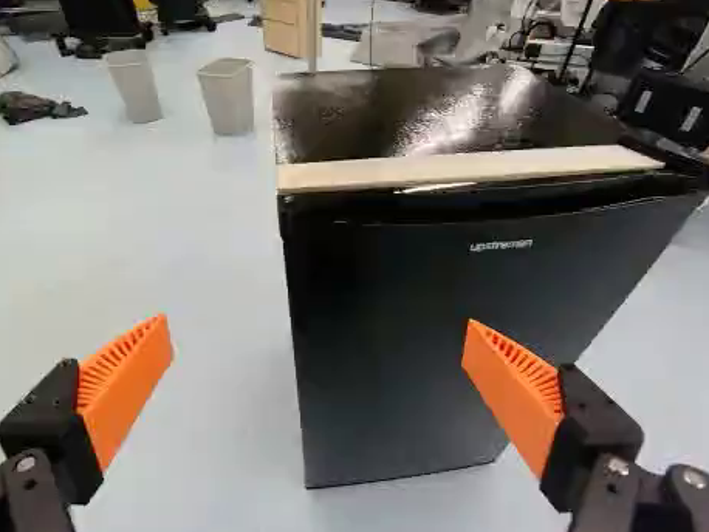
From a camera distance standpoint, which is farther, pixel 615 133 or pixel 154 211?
pixel 154 211

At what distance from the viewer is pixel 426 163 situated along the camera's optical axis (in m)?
0.408

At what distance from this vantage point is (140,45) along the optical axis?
11.749 ft

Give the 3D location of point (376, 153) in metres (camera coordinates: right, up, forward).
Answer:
(0.026, 0.129, 0.421)

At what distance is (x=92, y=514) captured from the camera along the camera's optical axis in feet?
2.630

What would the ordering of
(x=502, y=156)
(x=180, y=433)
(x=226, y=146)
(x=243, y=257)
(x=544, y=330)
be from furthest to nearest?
1. (x=226, y=146)
2. (x=243, y=257)
3. (x=180, y=433)
4. (x=544, y=330)
5. (x=502, y=156)

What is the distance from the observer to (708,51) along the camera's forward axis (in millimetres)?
1405

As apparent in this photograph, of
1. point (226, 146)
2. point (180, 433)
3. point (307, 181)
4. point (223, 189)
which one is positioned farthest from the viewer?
point (226, 146)

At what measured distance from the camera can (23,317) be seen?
1.153 metres

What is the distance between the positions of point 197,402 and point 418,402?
0.658 m

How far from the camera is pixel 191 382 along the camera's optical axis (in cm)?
104.3

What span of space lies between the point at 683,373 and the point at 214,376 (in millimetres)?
1379

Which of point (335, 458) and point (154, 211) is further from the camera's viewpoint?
point (154, 211)

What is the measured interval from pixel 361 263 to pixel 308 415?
34.7cm

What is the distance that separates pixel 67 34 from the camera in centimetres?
363.9

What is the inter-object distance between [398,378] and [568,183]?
1.158 feet

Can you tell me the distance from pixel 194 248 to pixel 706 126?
1.917 m

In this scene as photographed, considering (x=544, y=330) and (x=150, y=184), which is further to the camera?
(x=150, y=184)

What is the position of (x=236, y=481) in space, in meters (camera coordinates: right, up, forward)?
(-0.279, -0.507, 0.878)

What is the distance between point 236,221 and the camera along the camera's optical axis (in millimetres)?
1592

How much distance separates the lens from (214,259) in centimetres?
141.3

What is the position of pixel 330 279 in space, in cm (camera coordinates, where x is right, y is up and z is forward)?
(-2.7, -1.4, 41.4)

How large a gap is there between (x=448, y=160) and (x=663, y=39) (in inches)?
102.87
